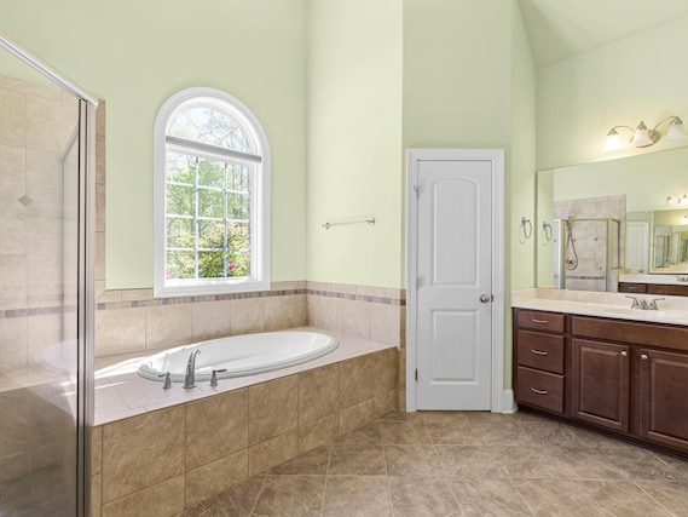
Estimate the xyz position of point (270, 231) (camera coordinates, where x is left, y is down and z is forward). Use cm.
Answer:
(67, -24, 352)

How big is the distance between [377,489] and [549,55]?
3.54 m

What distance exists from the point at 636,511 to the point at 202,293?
296 cm

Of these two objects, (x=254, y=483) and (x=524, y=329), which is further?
(x=524, y=329)

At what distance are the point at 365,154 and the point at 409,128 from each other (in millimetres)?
424

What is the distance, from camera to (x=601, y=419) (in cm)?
251

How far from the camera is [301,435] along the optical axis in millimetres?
2327

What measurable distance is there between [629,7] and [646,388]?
8.66ft

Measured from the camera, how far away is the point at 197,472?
1871 millimetres

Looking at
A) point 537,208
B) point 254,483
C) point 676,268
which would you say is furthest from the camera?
point 537,208

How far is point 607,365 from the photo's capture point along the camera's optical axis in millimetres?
2480

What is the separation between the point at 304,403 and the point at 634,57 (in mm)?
3433

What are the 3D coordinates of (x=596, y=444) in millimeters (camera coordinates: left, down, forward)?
(-1606, 1184, 2446)

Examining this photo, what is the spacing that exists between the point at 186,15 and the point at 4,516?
3213 millimetres

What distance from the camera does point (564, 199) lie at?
10.4ft

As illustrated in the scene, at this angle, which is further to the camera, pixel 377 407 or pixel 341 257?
pixel 341 257

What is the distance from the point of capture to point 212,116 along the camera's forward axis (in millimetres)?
3224

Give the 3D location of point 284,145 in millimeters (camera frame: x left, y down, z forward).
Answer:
(556, -1055, 3624)

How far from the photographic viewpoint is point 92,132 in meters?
1.50

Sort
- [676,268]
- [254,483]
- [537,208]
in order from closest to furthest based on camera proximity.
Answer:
[254,483], [676,268], [537,208]

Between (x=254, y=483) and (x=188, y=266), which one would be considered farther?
(x=188, y=266)

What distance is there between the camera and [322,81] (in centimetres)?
362

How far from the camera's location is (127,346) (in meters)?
2.70
